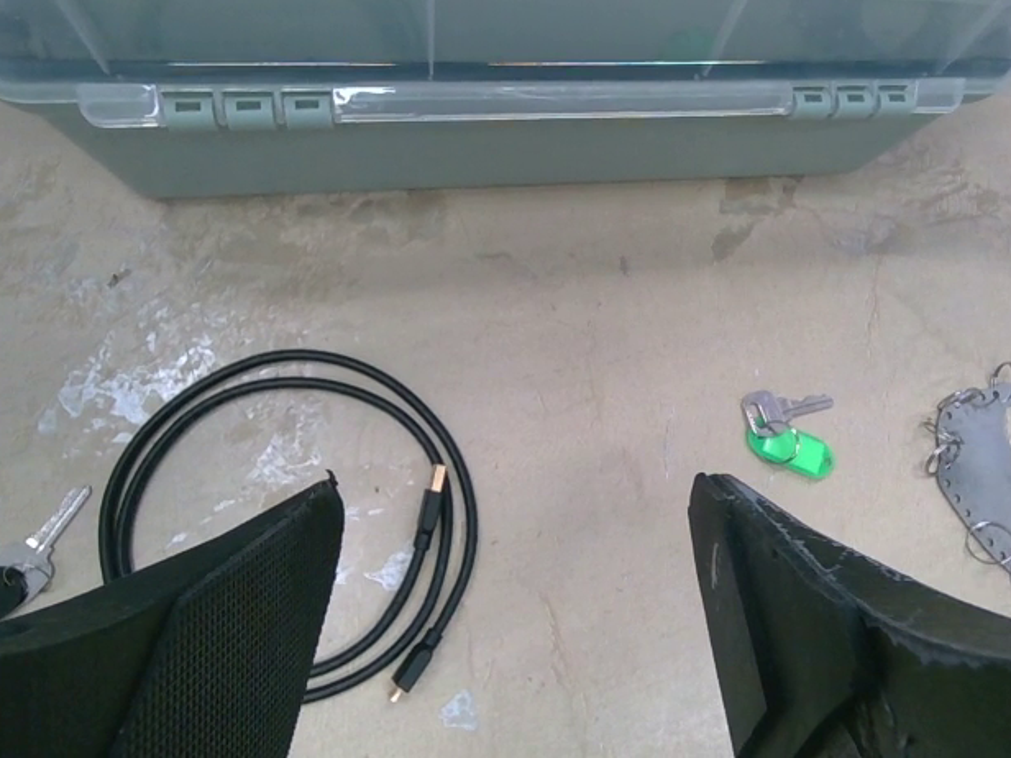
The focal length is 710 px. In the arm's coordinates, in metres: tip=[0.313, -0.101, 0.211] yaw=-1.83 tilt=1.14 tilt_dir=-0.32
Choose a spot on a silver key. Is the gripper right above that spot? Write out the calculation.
Silver key: at (23, 553)
Spot straight below the gripper: (479, 539)
Offset right in the image ≈ -0.196 m
Offset up in the image ≈ -0.011 m
Image right, in the arm's axes = (cos(yaw), sin(yaw)) = (cos(-1.83), sin(-1.83)) = (-0.256, -0.967)
Image up, in the arm's axes = (-sin(yaw), cos(yaw)) = (0.967, -0.256)
Move = offset right × image right + offset up × image up = -0.196 × (-0.256, -0.967) + (-0.011) × (0.967, -0.256) = (0.040, 0.192) m
New position = tip + move = (0.313, -0.101) + (0.040, 0.192) = (0.353, 0.091) m
Distance to move = √(0.040² + 0.192²) = 0.196 m
Lined up (within 0.02 m)? 0.196 ≥ 0.02, so no
